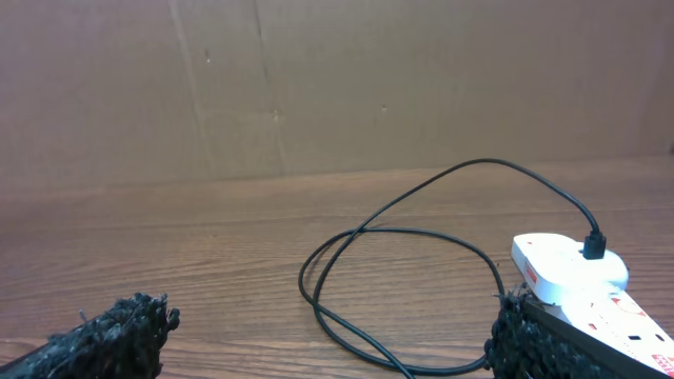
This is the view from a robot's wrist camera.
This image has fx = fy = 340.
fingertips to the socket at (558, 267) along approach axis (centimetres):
15.7
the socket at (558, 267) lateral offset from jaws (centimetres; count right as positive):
18.5
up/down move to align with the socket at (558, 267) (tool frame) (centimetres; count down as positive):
10.6
